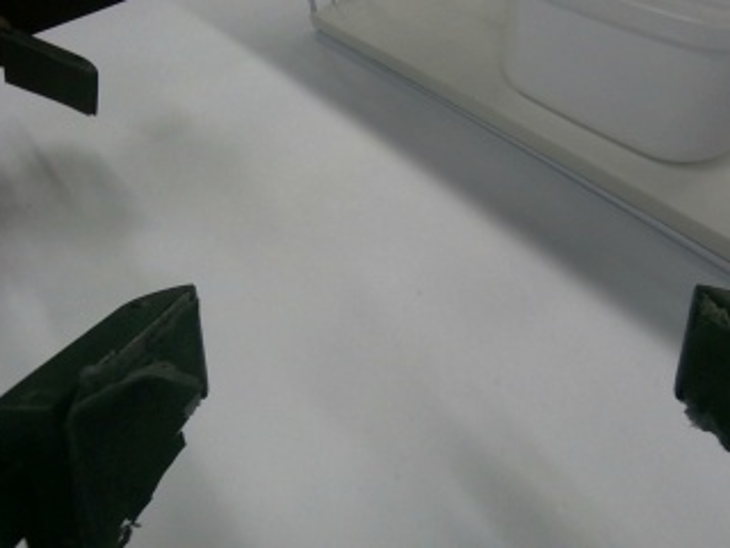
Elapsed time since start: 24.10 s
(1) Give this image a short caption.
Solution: Open gripper above a white surface
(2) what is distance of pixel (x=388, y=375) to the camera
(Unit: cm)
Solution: Roughly 18.5 centimeters from the viewpoint.
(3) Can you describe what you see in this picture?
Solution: Dark, worn gripper fingers reach over a mostly empty white surface, with part of a white container on a pale raised base at the upper right.
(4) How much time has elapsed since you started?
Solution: 24.10 s have elapsed since the start.
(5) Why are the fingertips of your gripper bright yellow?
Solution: They aren't yellow; the gripper's fingertips are a very dark green, nearly black.
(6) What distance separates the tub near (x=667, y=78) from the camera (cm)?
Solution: Its depth is about 17.7 centimeters.
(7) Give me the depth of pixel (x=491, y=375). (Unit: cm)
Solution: About 17.8 centimeters from the camera.
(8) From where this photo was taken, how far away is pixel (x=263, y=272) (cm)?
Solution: 22.4 centimeters.
